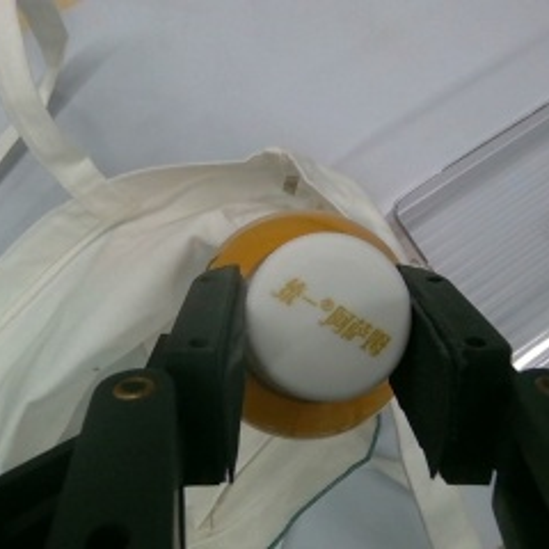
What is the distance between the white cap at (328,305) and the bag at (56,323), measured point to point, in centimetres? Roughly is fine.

22 centimetres

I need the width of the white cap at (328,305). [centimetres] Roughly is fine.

3 centimetres

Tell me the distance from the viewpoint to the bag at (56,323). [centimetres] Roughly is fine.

27 centimetres

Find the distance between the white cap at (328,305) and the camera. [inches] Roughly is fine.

4 inches

